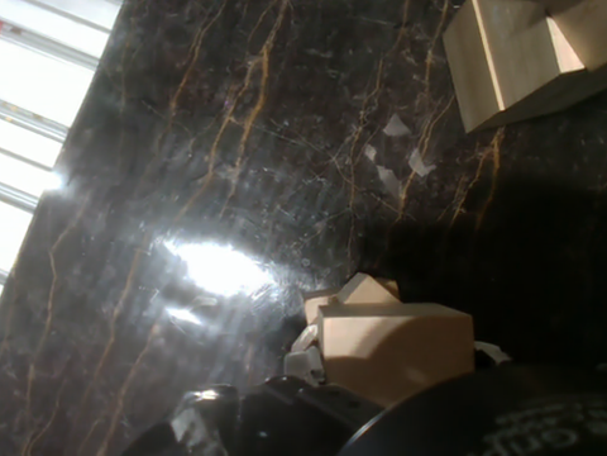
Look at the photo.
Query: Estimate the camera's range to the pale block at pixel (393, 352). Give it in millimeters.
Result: Approximately 178 millimeters
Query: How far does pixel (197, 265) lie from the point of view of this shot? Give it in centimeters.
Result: Approximately 33.4 centimeters
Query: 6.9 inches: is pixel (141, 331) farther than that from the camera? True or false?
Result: True
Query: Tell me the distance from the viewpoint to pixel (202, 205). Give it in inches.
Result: Approximately 13.2 inches
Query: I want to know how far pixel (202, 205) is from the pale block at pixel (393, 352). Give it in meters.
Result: Approximately 0.188 meters
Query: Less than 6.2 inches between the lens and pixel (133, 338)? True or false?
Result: False
